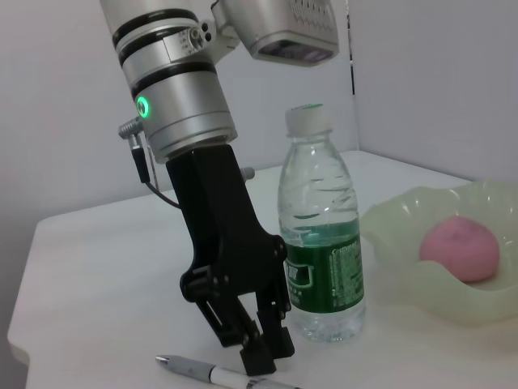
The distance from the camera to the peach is 42.5 cm.
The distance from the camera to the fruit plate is 50.1 cm.
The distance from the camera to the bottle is 34.7 cm.
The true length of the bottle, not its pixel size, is 17.8 cm.
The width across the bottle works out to 5.8 cm.
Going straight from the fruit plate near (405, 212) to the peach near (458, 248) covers 8.4 cm.
